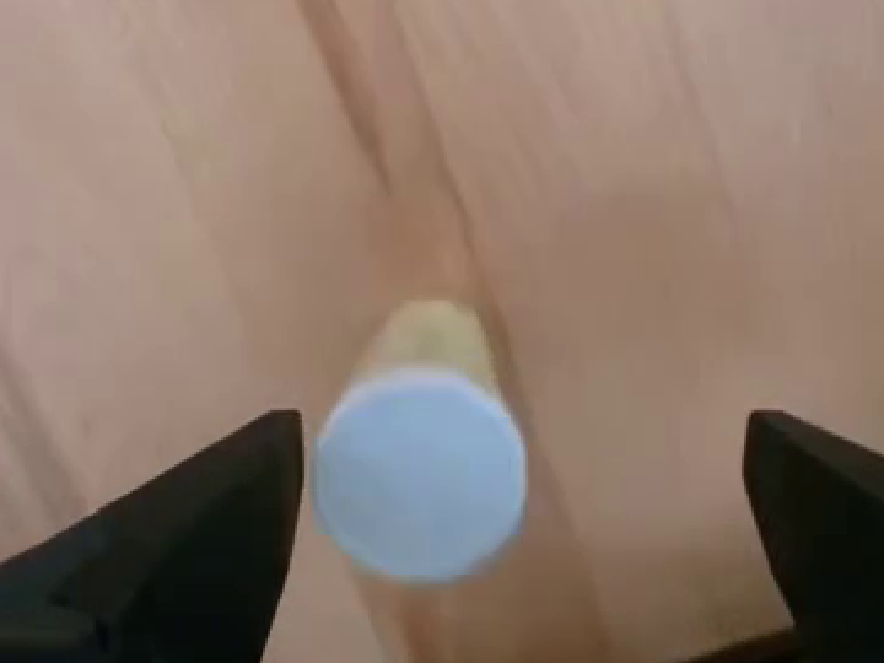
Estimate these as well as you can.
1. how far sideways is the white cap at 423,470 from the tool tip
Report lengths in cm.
1.6cm left.
